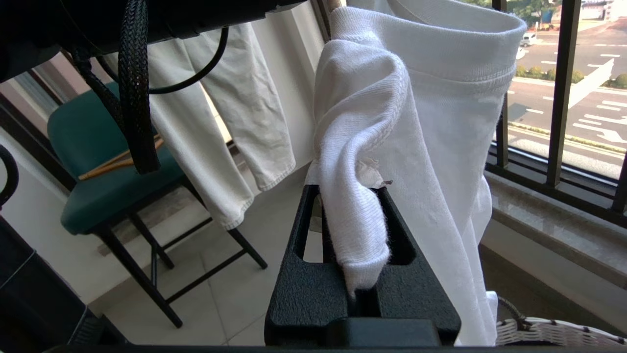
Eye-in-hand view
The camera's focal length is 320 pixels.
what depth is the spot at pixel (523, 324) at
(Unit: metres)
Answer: 0.603 metres
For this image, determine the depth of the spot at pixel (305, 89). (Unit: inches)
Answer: 60.6 inches
